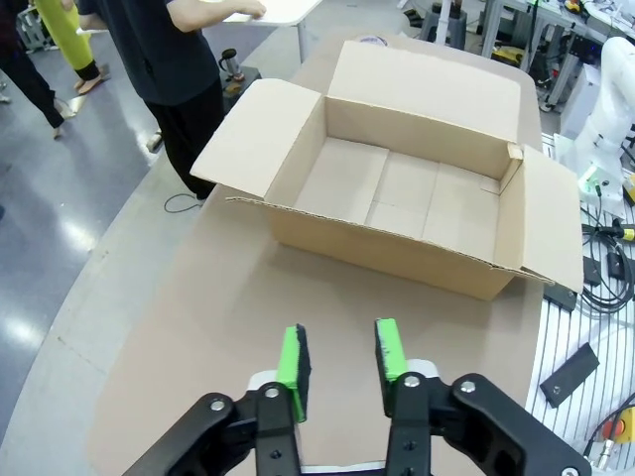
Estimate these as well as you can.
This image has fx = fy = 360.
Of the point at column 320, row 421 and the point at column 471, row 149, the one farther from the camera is the point at column 471, row 149.
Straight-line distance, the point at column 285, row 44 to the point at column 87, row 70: 66.0in.
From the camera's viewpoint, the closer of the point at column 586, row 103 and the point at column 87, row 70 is the point at column 586, row 103.
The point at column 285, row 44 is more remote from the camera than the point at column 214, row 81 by 53.5in.
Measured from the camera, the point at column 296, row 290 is 20.7in away.
